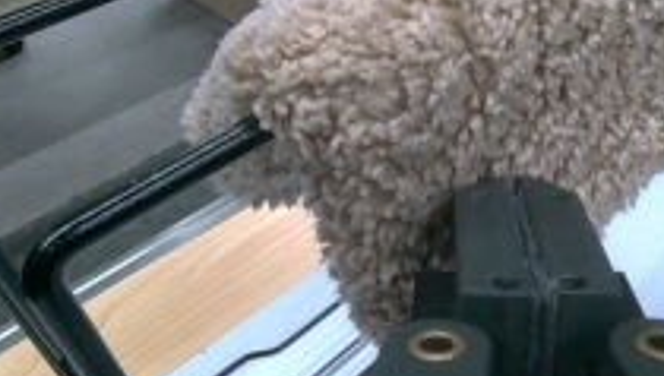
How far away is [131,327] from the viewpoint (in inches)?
16.92

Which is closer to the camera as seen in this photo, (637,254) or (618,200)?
(618,200)

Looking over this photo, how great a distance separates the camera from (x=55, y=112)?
1672 millimetres

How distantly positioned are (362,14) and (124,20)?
6.546 feet

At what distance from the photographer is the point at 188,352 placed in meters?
0.410

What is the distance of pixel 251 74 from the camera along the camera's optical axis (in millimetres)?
99

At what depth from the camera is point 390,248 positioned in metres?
0.111

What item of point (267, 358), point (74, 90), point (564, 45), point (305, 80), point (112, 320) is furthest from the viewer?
point (74, 90)

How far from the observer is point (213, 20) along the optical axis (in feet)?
6.368

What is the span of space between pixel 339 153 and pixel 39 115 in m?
1.699

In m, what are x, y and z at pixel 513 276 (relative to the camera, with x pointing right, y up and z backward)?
(0.022, -0.011, -0.080)

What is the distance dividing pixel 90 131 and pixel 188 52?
1.158ft

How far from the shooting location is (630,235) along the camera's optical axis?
1.353 feet

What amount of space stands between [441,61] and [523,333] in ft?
0.154

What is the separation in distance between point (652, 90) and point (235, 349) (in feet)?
0.973

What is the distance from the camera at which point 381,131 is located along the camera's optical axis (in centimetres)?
9.9

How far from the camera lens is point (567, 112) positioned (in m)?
0.123

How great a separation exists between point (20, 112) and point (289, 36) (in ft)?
5.687

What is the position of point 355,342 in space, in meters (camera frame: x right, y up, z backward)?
(0.014, -0.086, -0.380)

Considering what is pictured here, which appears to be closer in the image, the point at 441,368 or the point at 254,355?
the point at 441,368

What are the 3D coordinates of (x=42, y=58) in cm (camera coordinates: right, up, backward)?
(-70.9, 32.3, -184.7)

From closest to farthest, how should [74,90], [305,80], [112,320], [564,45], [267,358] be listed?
1. [305,80]
2. [564,45]
3. [267,358]
4. [112,320]
5. [74,90]

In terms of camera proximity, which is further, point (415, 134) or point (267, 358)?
point (267, 358)
